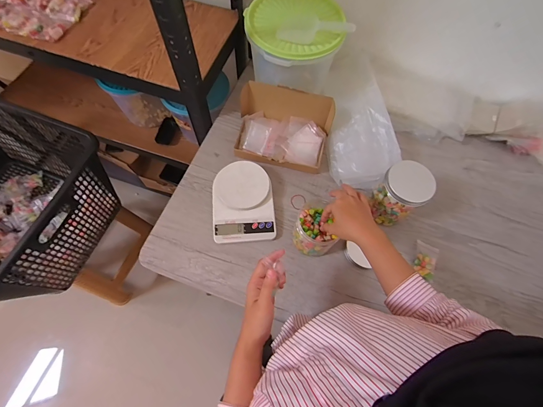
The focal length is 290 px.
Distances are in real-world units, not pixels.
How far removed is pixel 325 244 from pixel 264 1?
539 millimetres

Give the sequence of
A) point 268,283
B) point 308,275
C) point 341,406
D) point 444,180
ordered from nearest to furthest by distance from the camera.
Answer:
point 341,406 → point 268,283 → point 308,275 → point 444,180

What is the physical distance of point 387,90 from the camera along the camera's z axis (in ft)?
2.389

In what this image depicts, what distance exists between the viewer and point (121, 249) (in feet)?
4.772

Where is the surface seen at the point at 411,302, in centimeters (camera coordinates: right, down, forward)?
(19.9, 14.1, 40.6)

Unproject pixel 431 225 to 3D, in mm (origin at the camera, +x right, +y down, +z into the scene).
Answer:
(353, 49, 632)

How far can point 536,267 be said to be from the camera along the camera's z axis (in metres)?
0.593

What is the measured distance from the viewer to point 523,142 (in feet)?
2.247

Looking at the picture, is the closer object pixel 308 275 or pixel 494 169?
pixel 308 275

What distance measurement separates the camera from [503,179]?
0.683 metres

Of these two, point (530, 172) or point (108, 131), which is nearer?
point (530, 172)

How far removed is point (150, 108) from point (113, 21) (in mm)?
358

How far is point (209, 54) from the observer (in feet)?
2.301

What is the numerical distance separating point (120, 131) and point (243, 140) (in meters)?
0.607

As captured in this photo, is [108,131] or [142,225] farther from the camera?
[142,225]

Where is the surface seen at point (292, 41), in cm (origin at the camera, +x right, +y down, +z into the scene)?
(4.3, -33.0, 58.2)

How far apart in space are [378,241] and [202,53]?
1.977 feet

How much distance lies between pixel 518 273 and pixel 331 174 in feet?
1.424

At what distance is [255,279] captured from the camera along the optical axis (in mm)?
408

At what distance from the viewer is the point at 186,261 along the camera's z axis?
1.894 feet

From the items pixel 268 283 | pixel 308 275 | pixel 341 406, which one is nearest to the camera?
pixel 341 406

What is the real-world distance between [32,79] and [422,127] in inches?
55.89

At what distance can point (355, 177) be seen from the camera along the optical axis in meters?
0.656
